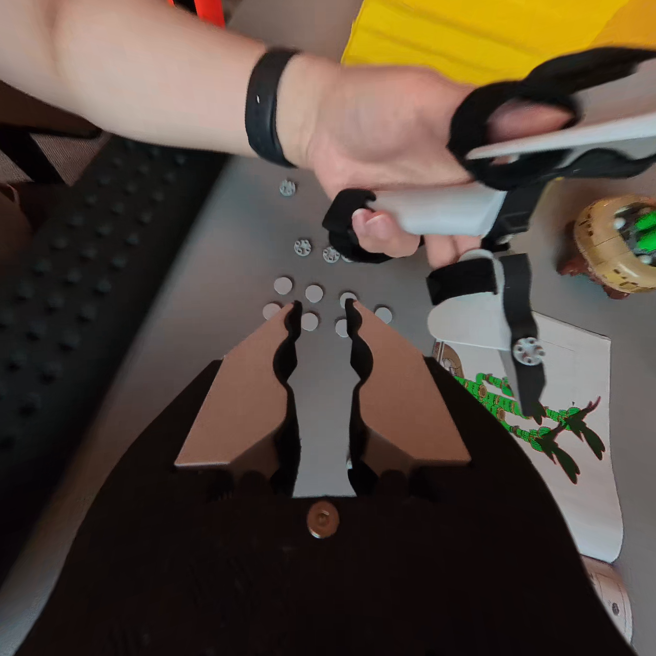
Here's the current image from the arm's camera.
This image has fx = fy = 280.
Question: what depth is the spot at (193, 221) at
(in millimetres) Leave out the unit.
Answer: 250

Question: Please identify which of the open instruction booklet @ (568, 408) and the black studded mat @ (71, 284) is nearest the camera.
Answer: black studded mat

Question: distance from the spot at (80, 319) to the open instruction booklet @ (568, 408)? (in millimetres) Leave out the unit.
Answer: 408

Question: The grey table @ (230, 230) — depth? (in millimetres) Leave out the unit.
Answer: 253

Question: Work out whether the spot at (219, 80) or the tan pot model @ (617, 245) is the more distant one.
Answer: tan pot model @ (617, 245)

Question: Pick the nearer of the spot at (80, 319) and the spot at (276, 113).
Answer: spot at (276, 113)

Question: Between the spot at (6, 417) and the spot at (354, 59), which is at greater depth?
Answer: spot at (354, 59)

